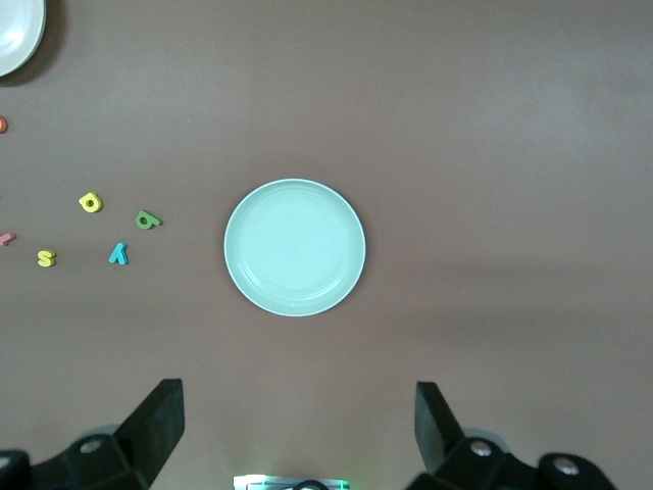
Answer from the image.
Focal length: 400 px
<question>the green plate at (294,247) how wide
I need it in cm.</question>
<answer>approx. 19.9 cm</answer>
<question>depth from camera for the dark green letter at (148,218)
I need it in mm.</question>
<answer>approx. 567 mm</answer>
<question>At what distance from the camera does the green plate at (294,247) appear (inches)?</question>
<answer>approx. 22.6 in</answer>
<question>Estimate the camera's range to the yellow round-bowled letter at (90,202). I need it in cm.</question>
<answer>approx. 56.6 cm</answer>
